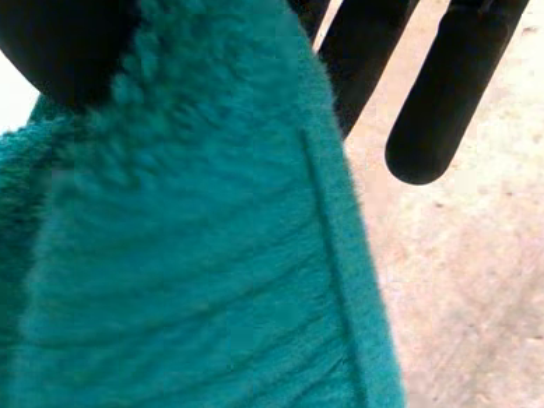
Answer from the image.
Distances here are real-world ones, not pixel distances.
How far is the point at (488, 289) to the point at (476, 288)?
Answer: 0.6 inches
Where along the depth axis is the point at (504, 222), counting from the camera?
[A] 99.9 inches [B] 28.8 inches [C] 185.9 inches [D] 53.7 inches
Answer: [B]
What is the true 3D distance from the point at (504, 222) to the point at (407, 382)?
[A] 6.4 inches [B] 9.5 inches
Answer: [B]
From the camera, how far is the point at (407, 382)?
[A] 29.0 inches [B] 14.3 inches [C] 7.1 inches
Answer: [A]
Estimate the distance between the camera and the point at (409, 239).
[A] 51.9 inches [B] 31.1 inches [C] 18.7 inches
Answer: [B]
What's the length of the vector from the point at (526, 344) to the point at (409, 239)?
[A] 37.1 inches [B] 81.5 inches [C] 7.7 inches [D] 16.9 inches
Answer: [C]
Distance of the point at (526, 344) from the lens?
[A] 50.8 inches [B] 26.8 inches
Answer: [B]
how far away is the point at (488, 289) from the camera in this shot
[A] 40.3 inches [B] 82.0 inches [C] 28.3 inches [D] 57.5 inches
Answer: [C]
